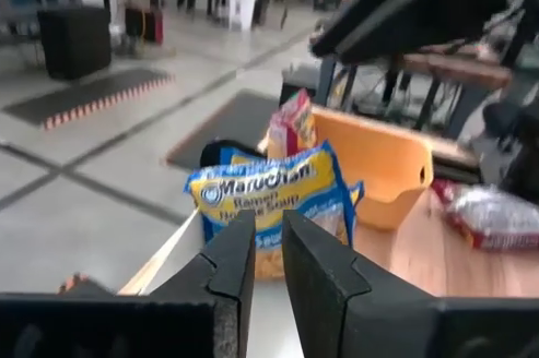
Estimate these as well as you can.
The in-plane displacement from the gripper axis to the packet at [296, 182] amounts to 36 mm right and 57 mm down.
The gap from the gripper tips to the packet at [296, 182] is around 181 mm.
